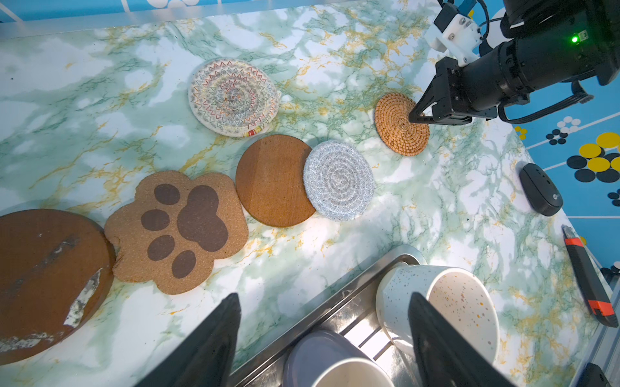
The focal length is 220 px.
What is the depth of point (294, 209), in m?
0.26
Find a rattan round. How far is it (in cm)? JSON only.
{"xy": [399, 134], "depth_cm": 35.1}
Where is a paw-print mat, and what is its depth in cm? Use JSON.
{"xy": [178, 231], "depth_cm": 22.3}
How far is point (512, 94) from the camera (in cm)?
22.8
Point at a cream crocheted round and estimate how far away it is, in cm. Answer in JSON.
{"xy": [233, 97], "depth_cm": 27.8}
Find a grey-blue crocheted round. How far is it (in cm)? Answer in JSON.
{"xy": [338, 184], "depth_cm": 28.6}
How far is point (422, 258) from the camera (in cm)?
30.3
